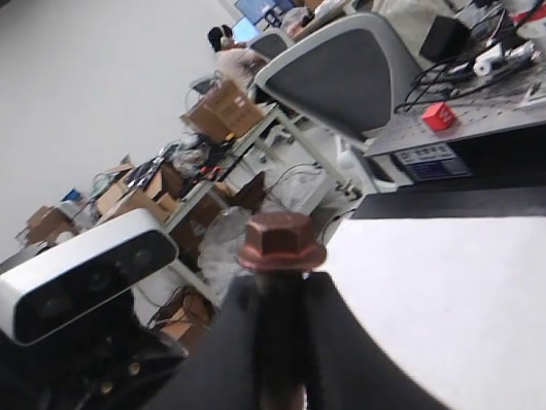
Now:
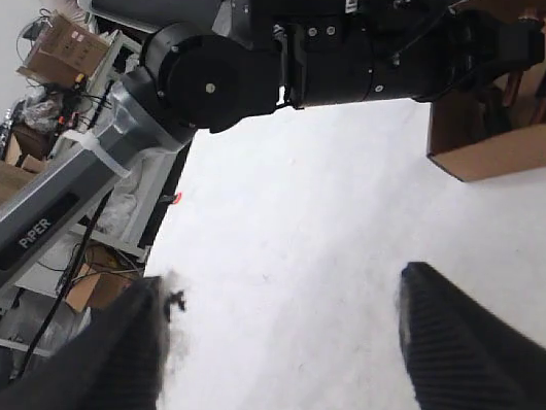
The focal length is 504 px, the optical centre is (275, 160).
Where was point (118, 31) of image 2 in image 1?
[276, 105]
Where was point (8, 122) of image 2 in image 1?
[159, 158]
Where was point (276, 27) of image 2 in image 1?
moved
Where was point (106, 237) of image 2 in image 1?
[207, 289]
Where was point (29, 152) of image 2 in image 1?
[168, 191]
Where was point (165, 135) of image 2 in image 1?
moved
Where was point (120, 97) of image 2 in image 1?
moved
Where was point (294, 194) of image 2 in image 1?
[433, 347]
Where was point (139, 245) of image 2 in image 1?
hidden
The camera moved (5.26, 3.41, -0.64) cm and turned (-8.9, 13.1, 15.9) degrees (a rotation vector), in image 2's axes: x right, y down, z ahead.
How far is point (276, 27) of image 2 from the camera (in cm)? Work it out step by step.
Match in image 1: it moved, so can't triangulate
Depth by eye ≈ 29.2 cm
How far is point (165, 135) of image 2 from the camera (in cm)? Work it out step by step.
Match in image 1: it moved, so can't triangulate
Depth by eye ≈ 30.6 cm
